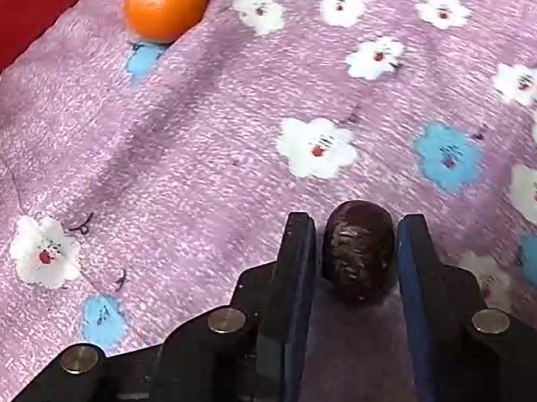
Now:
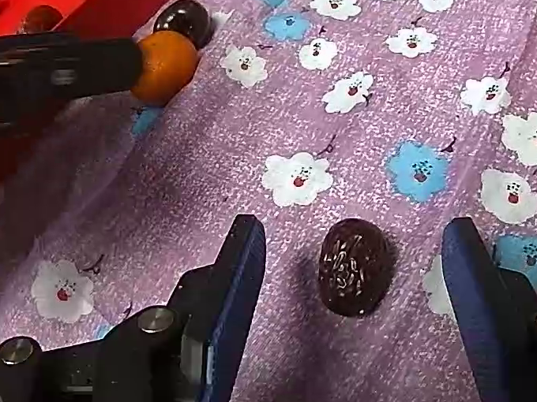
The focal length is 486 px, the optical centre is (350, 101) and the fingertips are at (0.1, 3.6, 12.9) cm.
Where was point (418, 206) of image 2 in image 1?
[446, 195]
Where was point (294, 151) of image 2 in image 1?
[313, 116]
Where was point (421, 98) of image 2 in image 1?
[451, 76]
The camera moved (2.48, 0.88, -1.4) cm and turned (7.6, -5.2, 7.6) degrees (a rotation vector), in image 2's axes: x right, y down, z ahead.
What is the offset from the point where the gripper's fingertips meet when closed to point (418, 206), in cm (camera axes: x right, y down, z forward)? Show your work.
Match in image 1: (446, 195)
Lens distortion: small
Corrected for the turn = (446, 195) rotated by (-7.6, 5.2, -7.6) degrees = (514, 249)
Parallax in x = 514 - 418 = 96 px
Pixels from centre = 514 - 350 = 164 px
Depth = (focal length * move right - pixels from centre * move ahead) / parallax = (486 * 2.48 - 164 * (-1.4)) / 96 = (1205.28 - (-229.6)) / 96 = 1434.88 / 96 = 14.9 cm
Right of the camera = (x - centre x) * depth / focal length = (418 - 350) * 14.9 / 486 = 2.1 cm
Down from the camera = (y - centre y) * depth / focal length = (206 - 101) * 14.9 / 486 = 3.2 cm
Offset = (right, down, depth) - fingertips = (2.1, 3.2, 14.9) - (0.1, 3.6, 12.9) = (2.0, -0.4, 2.0) cm
Between the fingers? no
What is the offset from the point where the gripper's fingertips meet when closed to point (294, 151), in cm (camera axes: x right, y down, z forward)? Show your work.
Match in image 1: (313, 116)
Lens distortion: small
Corrected for the turn = (313, 116) rotated by (-7.6, 5.2, -7.6) degrees = (364, 183)
Parallax in x = 364 - 294 = 70 px
Pixels from centre = 364 - 350 = 14 px
Depth = (focal length * move right - pixels from centre * move ahead) / parallax = (486 * 2.48 - 14 * (-1.4)) / 70 = (1205.28 - (-19.6)) / 70 = 1224.88 / 70 = 17.5 cm
Right of the camera = (x - centre x) * depth / focal length = (294 - 350) * 17.5 / 486 = -2.0 cm
Down from the camera = (y - centre y) * depth / focal length = (151 - 101) * 17.5 / 486 = 1.8 cm
Offset = (right, down, depth) - fingertips = (-2.0, 1.8, 17.5) - (0.1, 3.6, 12.9) = (-2.1, -1.8, 4.6) cm
Between the fingers? no
